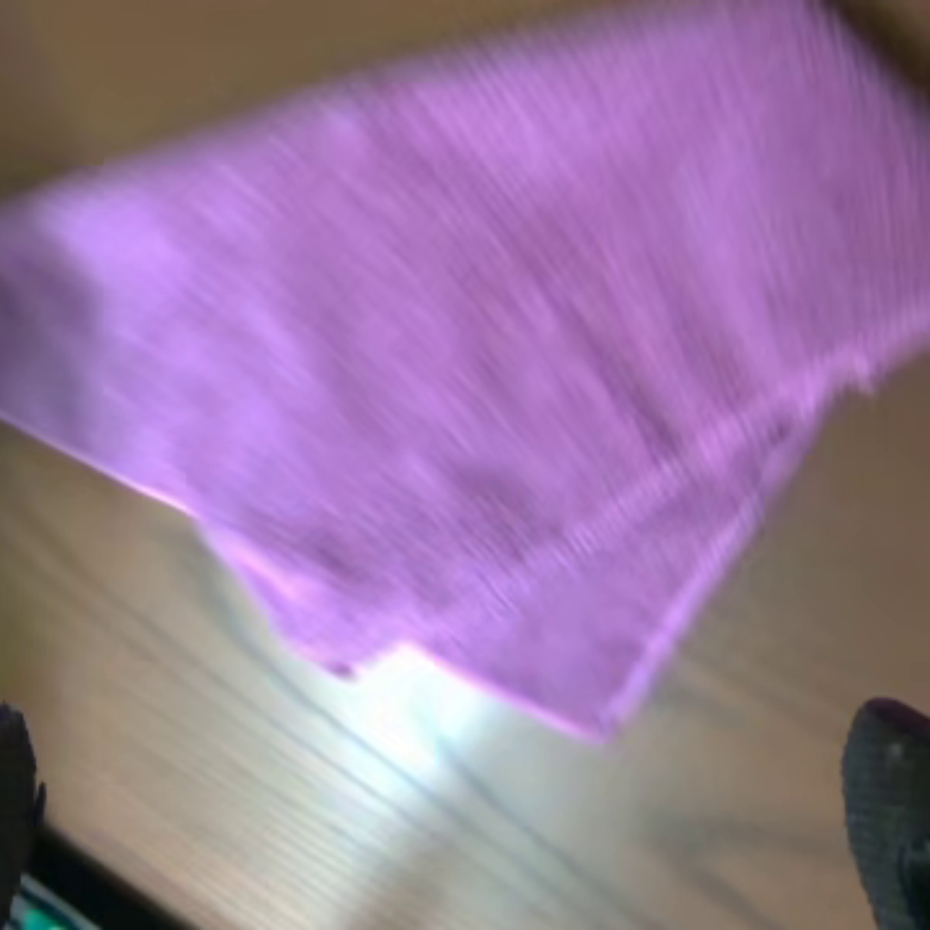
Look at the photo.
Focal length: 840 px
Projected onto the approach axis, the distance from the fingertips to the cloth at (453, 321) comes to 177 mm.
